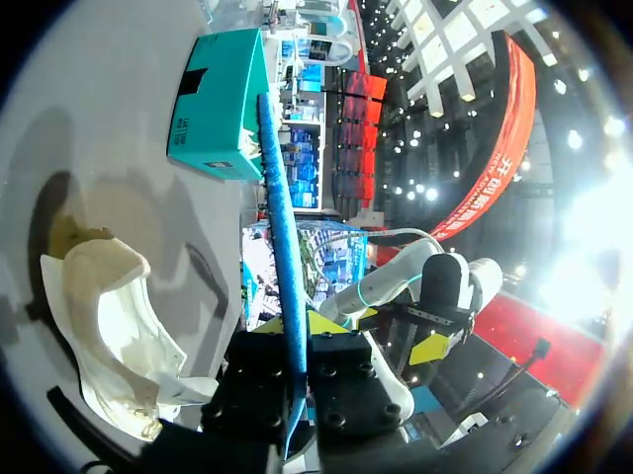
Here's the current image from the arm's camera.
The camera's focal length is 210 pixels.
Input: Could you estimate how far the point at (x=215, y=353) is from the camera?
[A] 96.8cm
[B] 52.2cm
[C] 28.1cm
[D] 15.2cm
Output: B
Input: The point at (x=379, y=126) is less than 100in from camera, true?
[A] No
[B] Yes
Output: A
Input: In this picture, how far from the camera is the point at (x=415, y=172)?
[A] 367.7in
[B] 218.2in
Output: B
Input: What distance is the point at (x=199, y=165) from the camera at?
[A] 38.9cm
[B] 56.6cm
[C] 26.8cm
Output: A
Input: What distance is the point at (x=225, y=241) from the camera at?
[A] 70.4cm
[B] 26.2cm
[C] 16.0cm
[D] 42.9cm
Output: A
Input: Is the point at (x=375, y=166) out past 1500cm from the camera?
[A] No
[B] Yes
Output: A
